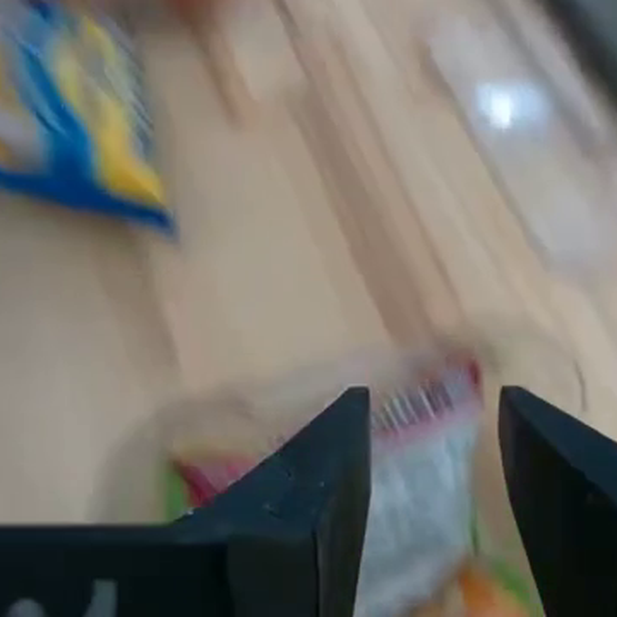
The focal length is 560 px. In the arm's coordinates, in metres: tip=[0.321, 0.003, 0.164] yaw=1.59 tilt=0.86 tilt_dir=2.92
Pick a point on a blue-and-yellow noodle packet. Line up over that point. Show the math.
Blue-and-yellow noodle packet: at (21, 119)
Going straight down, the gripper lands at: (309, 515)
Gap right in the picture ~ -0.152 m
Gap up in the picture ~ 0.160 m
Picture right, in the arm's axes = (cos(yaw), sin(yaw)) = (cos(1.59), sin(1.59)) = (-0.019, 1.000)
Picture up, in the arm's axes = (-sin(yaw), cos(yaw)) = (-1.000, -0.019)
Move = gap right * picture right + gap up * picture up = -0.152 * (-0.019, 1.000) + 0.160 * (-1.000, -0.019) = (-0.157, -0.155) m
New position = tip + move = (0.321, 0.003) + (-0.157, -0.155) = (0.164, -0.152) m
Length of the move = sqrt((-0.157)**2 + (-0.155)**2) = 0.221 m
Lined up before the move (within 0.02 m)? 0.221 >= 0.02, so no
